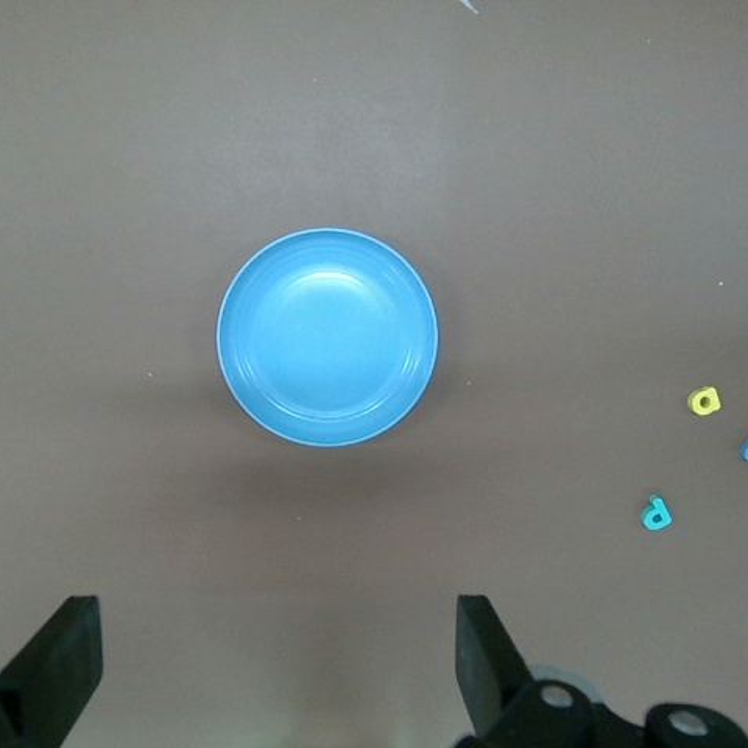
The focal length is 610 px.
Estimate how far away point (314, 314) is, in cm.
55.5
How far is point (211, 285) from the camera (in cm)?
55.7
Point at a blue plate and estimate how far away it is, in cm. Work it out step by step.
Position in the image: (328, 337)
Opposite edges: (215, 338), (438, 338)
Apparent size = 438 − 215 = 223 px
Physical size ≈ 20.0 cm
Distance = focal length × physical size / apparent size = 610 × 20.0 / 223 = 54.7 cm
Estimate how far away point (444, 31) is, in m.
0.513
